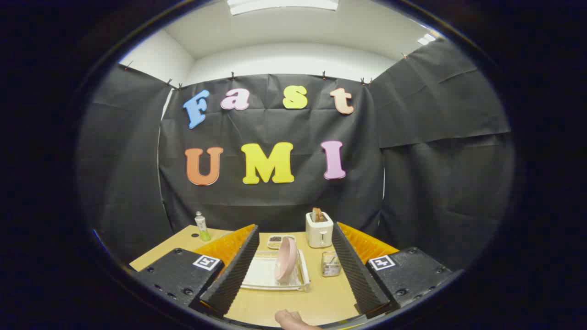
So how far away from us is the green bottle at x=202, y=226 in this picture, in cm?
61.6 centimeters
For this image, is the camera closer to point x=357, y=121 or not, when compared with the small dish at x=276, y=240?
No
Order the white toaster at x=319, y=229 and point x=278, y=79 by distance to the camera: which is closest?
The white toaster at x=319, y=229
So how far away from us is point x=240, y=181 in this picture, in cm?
92.4 centimeters
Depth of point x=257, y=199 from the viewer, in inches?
36.7 inches
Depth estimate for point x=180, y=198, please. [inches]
32.7 inches
